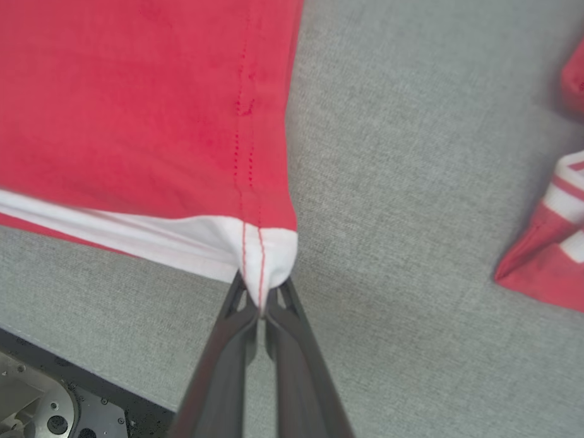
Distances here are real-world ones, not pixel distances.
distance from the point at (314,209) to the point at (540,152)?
95mm
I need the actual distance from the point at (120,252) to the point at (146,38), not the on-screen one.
90mm
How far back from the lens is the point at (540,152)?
138mm
